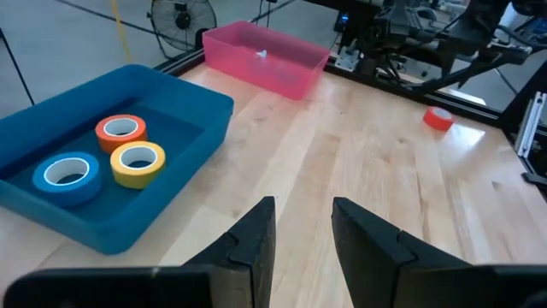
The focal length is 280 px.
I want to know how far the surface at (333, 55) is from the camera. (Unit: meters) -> Somewhere near 0.778 meters.
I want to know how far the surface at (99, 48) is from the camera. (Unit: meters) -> Somewhere near 2.426 meters.
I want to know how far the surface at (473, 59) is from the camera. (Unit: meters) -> Somewhere near 0.512 meters.
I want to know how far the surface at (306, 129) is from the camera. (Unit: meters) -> Somewhere near 0.506 meters.
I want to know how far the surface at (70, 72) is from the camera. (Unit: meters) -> Somewhere near 2.067 meters.
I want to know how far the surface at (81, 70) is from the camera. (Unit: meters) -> Somewhere near 2.107 meters.
